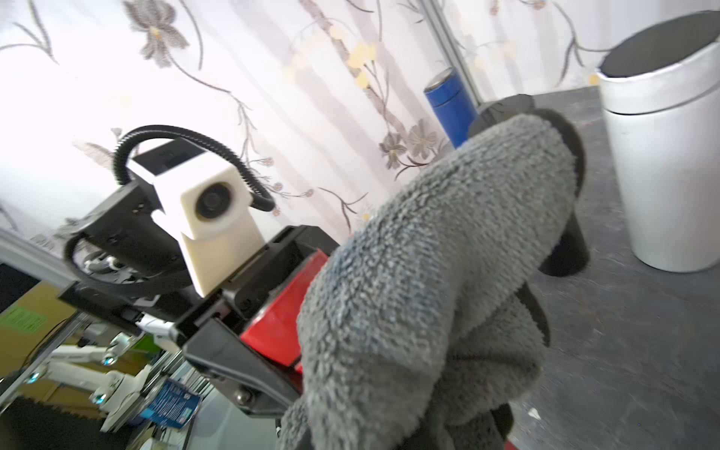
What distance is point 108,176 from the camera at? I'd estimate 0.535 metres.
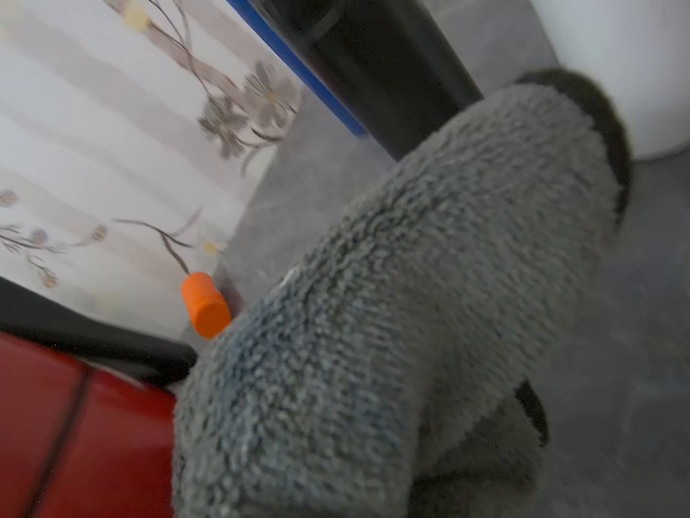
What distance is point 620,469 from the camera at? I'd estimate 0.210 metres.
